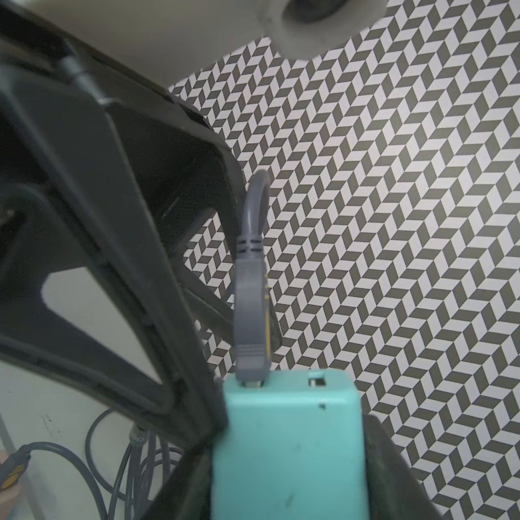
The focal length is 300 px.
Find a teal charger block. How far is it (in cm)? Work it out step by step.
Pixel: (290, 448)
Edges: (215, 444), (363, 444)
Span in pixels = 363 − 215 = 148 px
Actual span ≈ 3.8 cm
Depth = focal length × actual span ÷ span in pixels = 300 × 3.8 ÷ 148 = 7.7 cm
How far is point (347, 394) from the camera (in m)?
0.078
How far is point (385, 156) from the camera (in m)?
0.512
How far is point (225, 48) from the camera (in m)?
0.097
